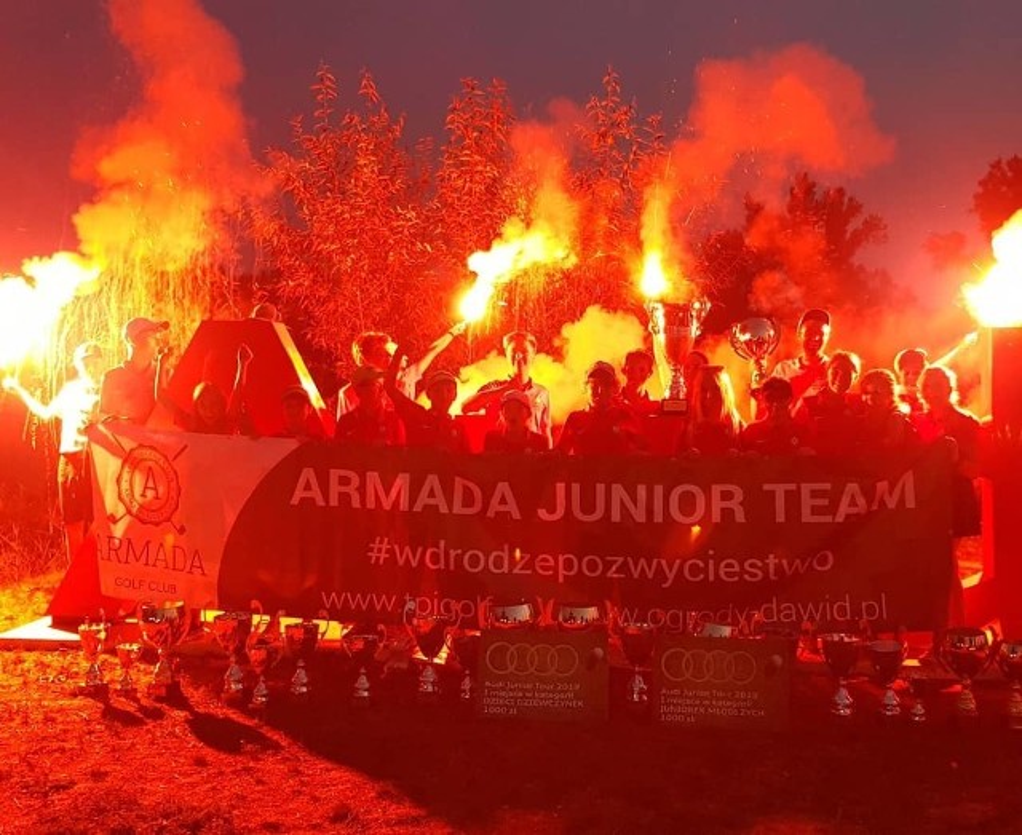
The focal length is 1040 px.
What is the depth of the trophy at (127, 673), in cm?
680.9
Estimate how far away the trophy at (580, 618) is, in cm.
624.2
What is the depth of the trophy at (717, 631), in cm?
616.0
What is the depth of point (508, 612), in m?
6.230
